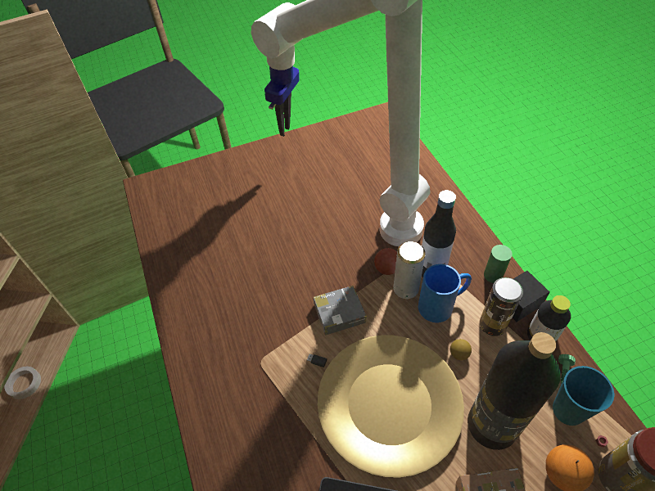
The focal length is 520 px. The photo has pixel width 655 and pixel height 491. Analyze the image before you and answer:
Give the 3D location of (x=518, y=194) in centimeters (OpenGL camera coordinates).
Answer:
(80.1, 21.4, -219.0)

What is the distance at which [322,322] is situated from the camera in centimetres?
102.5

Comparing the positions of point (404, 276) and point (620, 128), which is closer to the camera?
point (404, 276)

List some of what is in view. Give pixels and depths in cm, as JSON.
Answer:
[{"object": "plug", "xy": [317, 360], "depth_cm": 99.6}, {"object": "cylinder", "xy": [497, 263], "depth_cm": 104.8}, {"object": "mug", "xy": [440, 282], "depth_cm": 104.9}, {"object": "can", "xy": [500, 306], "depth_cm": 93.7}]

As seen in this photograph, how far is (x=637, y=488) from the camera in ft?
2.554

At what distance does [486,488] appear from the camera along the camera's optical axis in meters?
0.820

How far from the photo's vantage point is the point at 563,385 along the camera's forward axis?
2.811ft

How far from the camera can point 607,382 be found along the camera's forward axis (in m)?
0.856

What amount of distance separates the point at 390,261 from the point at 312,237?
0.208m

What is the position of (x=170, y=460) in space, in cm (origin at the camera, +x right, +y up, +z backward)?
(-47.6, -65.3, -158.7)

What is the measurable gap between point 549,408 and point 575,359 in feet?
0.349

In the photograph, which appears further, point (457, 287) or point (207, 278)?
point (207, 278)

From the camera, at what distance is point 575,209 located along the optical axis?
6.976ft

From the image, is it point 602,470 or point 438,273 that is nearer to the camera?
point 602,470

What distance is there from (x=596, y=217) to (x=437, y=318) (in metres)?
1.393

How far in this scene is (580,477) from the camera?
80.6cm

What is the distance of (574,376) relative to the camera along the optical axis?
89.2 cm

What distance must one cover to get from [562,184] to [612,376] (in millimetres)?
863
